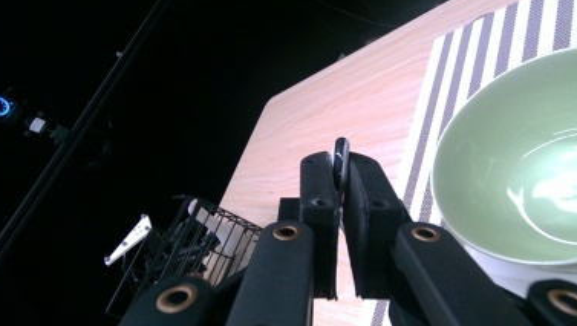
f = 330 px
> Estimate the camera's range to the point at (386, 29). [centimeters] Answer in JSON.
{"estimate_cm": 160.4}
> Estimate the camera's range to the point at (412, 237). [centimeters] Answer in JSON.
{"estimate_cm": 6.7}
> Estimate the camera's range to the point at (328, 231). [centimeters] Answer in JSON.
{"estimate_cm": 7.8}
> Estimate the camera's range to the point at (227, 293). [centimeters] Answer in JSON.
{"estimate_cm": 6.3}
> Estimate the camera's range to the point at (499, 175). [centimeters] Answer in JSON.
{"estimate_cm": 21.6}
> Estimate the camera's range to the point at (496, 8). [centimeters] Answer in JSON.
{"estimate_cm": 33.0}
